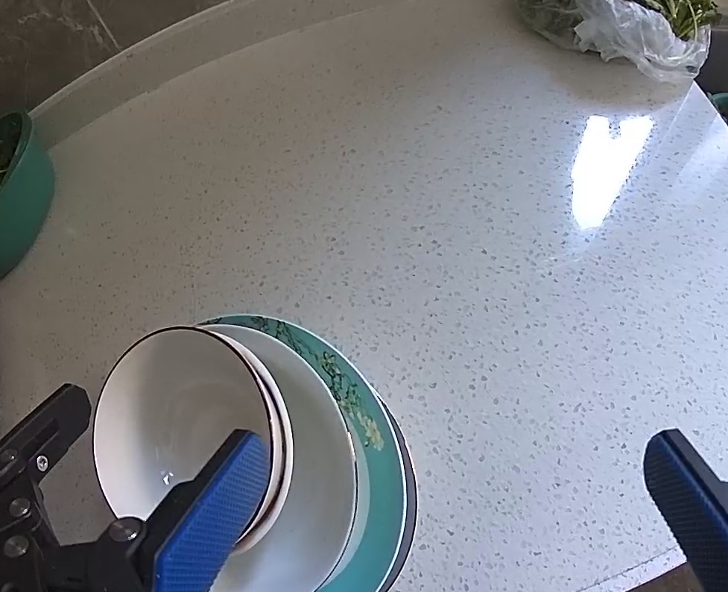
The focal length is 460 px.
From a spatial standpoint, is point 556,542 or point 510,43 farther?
point 510,43

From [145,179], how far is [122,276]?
0.329 ft

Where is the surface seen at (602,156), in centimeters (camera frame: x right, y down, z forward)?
(18.6, -11.4, 31.7)

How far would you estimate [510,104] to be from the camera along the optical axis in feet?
1.15

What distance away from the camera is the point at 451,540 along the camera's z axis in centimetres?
25.1

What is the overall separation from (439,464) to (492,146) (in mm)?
240

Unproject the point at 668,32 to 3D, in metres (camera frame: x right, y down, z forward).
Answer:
(0.261, -0.247, 0.295)

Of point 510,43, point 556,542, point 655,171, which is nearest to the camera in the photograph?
point 556,542

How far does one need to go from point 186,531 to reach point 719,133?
18.70 inches

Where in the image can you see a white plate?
[311, 493]

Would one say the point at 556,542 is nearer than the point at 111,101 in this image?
Yes

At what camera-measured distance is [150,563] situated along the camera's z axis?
71 millimetres

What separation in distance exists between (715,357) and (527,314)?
0.14 m

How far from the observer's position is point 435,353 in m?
0.29

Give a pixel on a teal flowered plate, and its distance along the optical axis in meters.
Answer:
(372, 434), 0.235 meters

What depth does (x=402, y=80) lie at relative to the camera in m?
0.38

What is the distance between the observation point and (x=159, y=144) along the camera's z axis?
41.5 cm

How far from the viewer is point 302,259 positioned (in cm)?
33.3

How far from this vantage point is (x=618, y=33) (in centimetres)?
30.4
